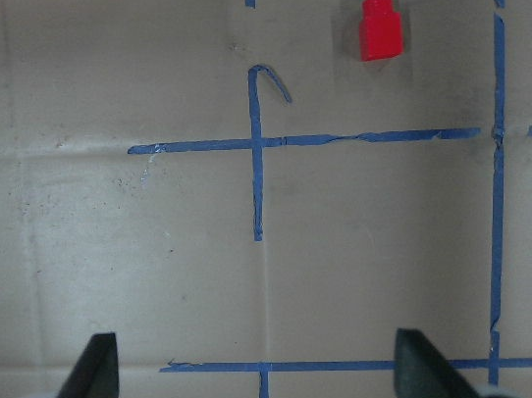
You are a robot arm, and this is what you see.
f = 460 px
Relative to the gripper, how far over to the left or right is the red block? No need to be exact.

Right 134mm.

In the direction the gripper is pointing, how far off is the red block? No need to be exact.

277mm.

